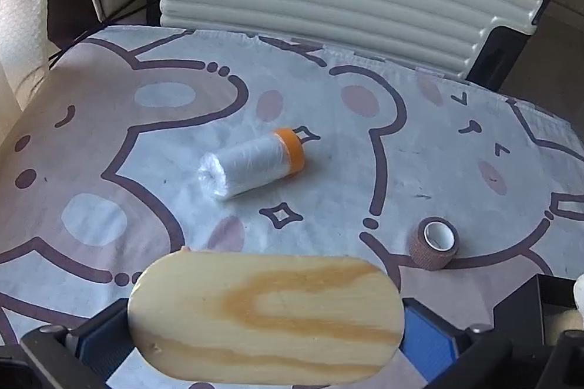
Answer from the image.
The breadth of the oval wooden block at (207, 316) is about 4.1 centimeters.
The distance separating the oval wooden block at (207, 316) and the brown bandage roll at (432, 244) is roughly 27.5 centimeters.
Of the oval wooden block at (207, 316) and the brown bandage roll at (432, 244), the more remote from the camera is the brown bandage roll.
